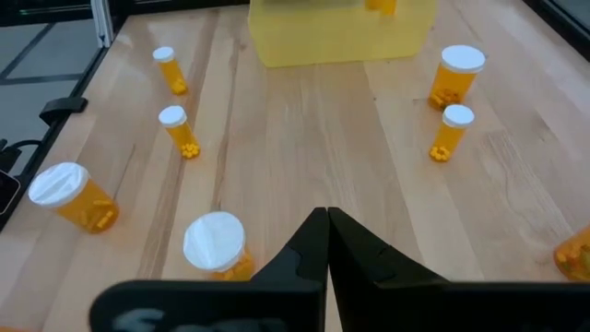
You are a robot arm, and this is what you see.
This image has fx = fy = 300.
Input: Is the gripper to the left of the white cap at pixel (58, 184) in the image? Reply YES or NO.
Output: NO.
Input: Can you tell me the distance from the gripper's fingers to the small amber medicine bottle at pixel (162, 54)? (Unit: cm) Digits only.
Output: 36.0
Input: would 9 cm of forward travel leave the gripper short of the white cap at pixel (58, 184)
Reply YES or NO.
Output: YES.
